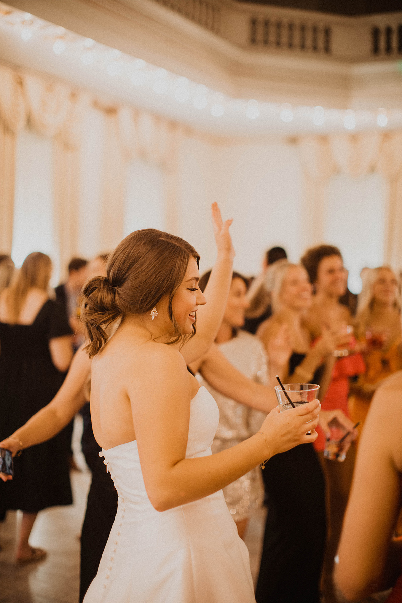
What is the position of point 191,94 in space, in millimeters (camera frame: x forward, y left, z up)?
(7305, 125, 2710)

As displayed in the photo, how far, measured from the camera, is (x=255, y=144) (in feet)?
30.5

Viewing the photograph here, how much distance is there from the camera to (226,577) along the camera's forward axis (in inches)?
56.4

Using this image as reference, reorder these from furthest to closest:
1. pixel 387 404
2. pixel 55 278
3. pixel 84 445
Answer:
pixel 55 278
pixel 84 445
pixel 387 404

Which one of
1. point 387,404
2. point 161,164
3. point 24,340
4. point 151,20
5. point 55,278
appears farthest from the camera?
point 161,164

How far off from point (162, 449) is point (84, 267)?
13.7 ft

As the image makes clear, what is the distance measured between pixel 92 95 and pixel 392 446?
6.93 m

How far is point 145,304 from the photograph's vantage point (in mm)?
1426

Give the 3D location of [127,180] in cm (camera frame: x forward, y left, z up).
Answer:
(805, 106, 175)

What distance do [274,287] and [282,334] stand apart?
848 mm

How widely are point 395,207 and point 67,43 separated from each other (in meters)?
5.36

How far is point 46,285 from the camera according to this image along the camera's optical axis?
3.66 m

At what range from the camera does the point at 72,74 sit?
6.67 m

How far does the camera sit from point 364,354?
12.3 ft

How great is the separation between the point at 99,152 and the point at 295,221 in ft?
11.4

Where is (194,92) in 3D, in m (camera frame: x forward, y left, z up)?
(7.17, 0.08, 2.70)

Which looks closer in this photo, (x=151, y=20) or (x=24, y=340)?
(x=24, y=340)

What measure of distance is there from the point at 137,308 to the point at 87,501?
102cm

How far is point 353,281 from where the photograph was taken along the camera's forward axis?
9094 millimetres

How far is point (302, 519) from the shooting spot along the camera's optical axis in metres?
2.50

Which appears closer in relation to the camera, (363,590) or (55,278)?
(363,590)

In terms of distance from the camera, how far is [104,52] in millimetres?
6000
